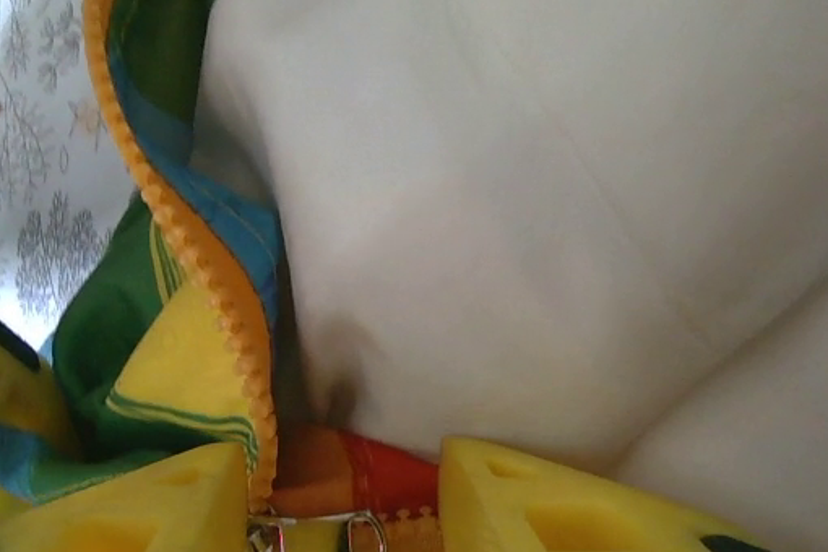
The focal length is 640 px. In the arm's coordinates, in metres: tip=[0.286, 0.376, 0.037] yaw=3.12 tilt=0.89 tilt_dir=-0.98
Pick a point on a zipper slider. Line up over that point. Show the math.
Zipper slider: pixel (348, 543)
Spot straight below the gripper: (360, 468)
Offset right in the image ≈ -0.002 m
Offset up in the image ≈ -0.010 m
Image right, in the arm's axes = (cos(yaw), sin(yaw)) = (cos(3.12), sin(3.12)) = (-1.000, 0.022)
Image up, in the arm's axes = (-sin(yaw), cos(yaw)) = (-0.022, -1.000)
Move = offset right · image right + offset up · image up = -0.002 · (-1.000, 0.022) + (-0.010) · (-0.022, -1.000) = (0.002, 0.010) m
New position = tip + move = (0.286, 0.376) + (0.002, 0.010) = (0.288, 0.386) m
Distance to move = √(0.002² + 0.010²) = 0.010 m
Already lined up (within 0.02 m)? 0.010 < 0.02, so yes
